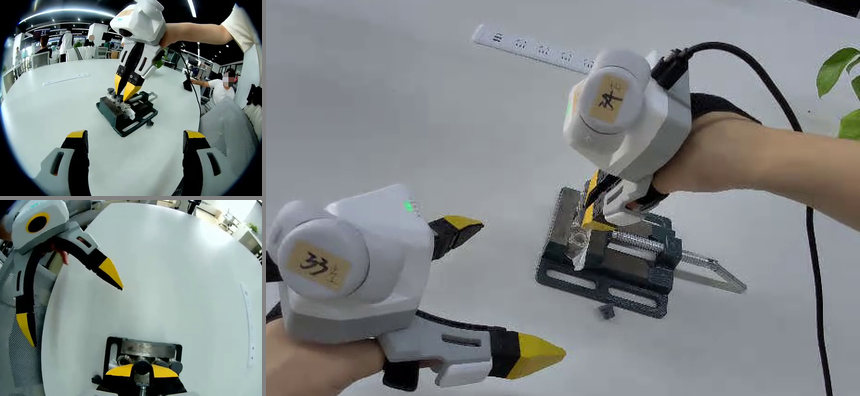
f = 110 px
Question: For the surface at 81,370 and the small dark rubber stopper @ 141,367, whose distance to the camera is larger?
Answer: The surface at 81,370

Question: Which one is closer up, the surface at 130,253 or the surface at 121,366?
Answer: The surface at 121,366

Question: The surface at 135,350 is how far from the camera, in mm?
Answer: 136 mm

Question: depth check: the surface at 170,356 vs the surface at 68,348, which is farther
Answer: The surface at 68,348

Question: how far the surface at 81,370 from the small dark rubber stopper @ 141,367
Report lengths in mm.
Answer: 130 mm

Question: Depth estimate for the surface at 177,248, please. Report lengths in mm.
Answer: 276 mm

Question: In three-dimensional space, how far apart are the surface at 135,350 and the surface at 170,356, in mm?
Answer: 53 mm

